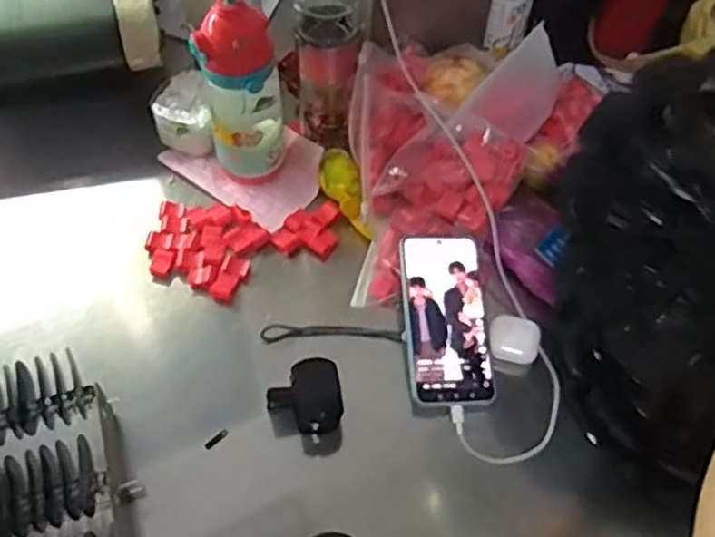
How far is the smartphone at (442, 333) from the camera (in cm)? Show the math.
Opposite edges: (434, 236), (453, 405)
Real span parallel to the image plane ≈ 15.8 cm
Apparent span = √((453 − 434)² + (405 − 236)²) = 170 px
Focal length ≈ 720 px
Depth = focal length × real span ÷ apparent span = 720 × 15.8 ÷ 170 = 66.9 cm
